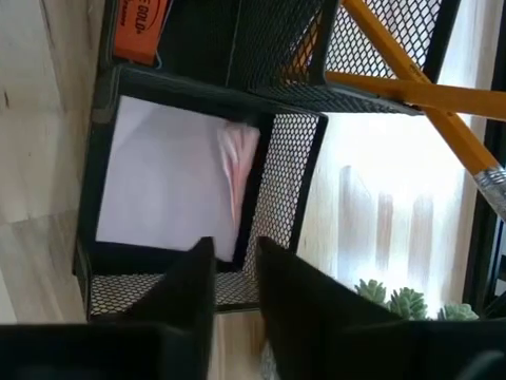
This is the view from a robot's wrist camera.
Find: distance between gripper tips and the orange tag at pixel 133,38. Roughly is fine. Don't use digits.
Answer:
Ten centimetres.
